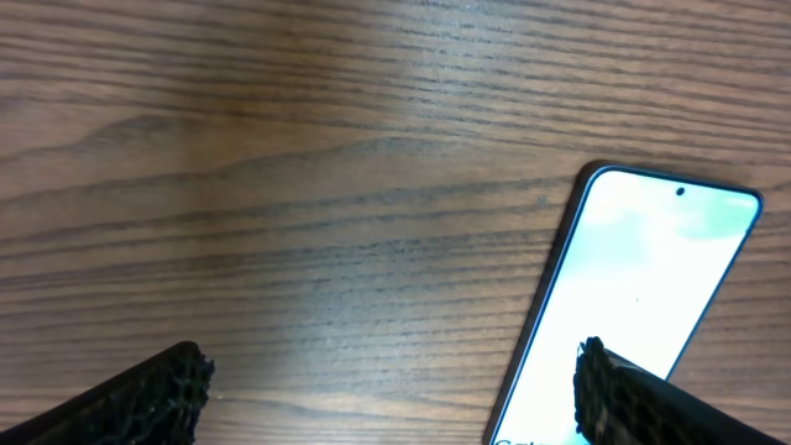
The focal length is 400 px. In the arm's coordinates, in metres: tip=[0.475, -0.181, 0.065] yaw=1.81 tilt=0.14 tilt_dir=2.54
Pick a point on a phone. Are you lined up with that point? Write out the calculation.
Phone: at (658, 226)
Going straight down, the gripper lands at: (376, 247)
Gap right in the image: about 0.110 m
Gap up in the image: about 0.009 m
Image right, in the arm's axes = (cos(yaw), sin(yaw)) = (cos(1.81), sin(1.81)) = (-0.237, 0.972)
Image up, in the arm's axes = (-sin(yaw), cos(yaw)) = (-0.972, -0.237)
Move = gap right * image right + gap up * image up = 0.110 * (-0.237, 0.972) + 0.009 * (-0.972, -0.237) = (-0.035, 0.105) m
Target = tip + move = (0.475, -0.181) + (-0.035, 0.105) = (0.440, -0.076) m
Length of the move = sqrt((-0.035)^2 + 0.105^2) = 0.111 m
Lined up (within 0.02 m)? 0.111 >= 0.02, so no
